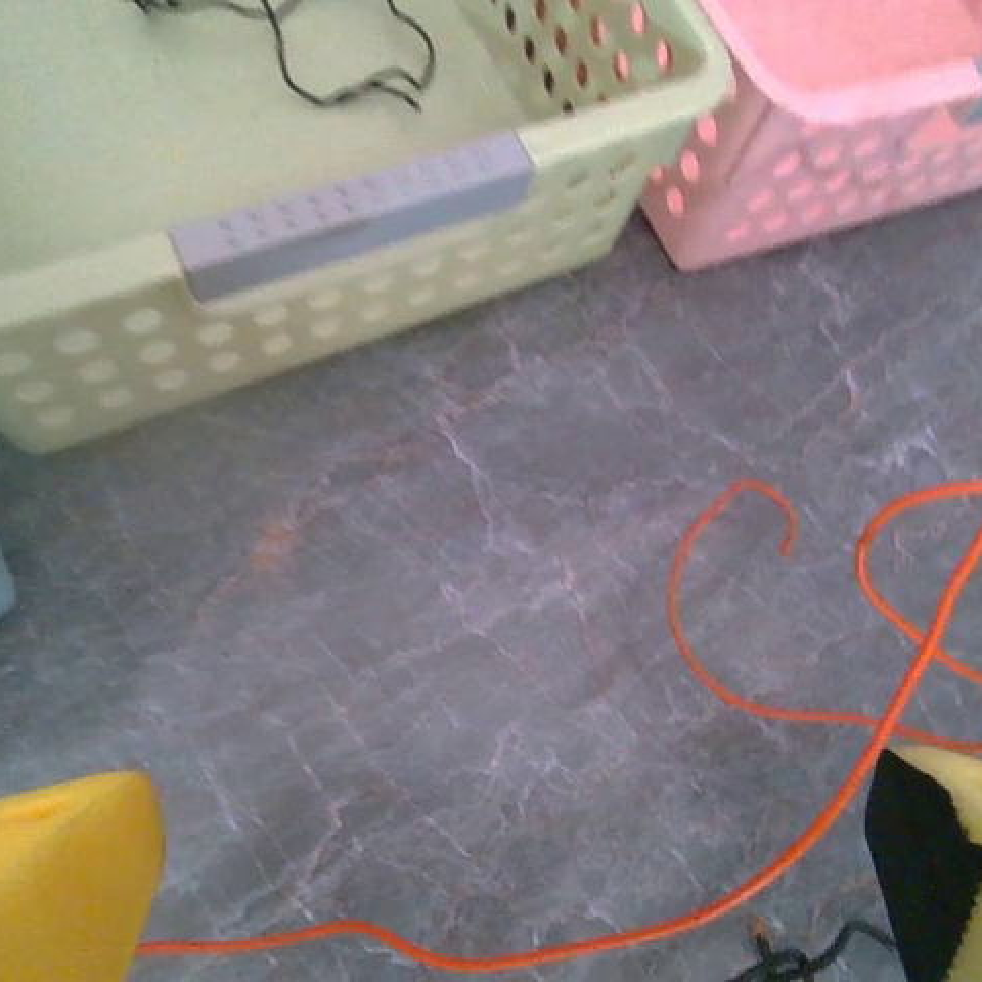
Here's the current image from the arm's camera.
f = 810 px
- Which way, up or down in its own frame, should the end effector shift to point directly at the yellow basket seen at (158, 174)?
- For pointing at the yellow basket seen at (158, 174), the required vertical shift in the gripper's own frame is up.
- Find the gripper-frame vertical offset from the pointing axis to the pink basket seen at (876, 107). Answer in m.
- The up/down move of the end effector in its own frame that lines it up with the pink basket seen at (876, 107) is 0.07 m up.
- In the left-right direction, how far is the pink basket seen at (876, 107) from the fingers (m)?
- Centering the tool tip on the pink basket seen at (876, 107) calls for a sideways translation of 0.09 m right.
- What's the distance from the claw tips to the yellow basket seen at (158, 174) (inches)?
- The distance from the fingertips to the yellow basket seen at (158, 174) is 9 in.
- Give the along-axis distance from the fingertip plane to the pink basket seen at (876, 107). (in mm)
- The approach-axis offset between the TCP and the pink basket seen at (876, 107) is 155 mm.
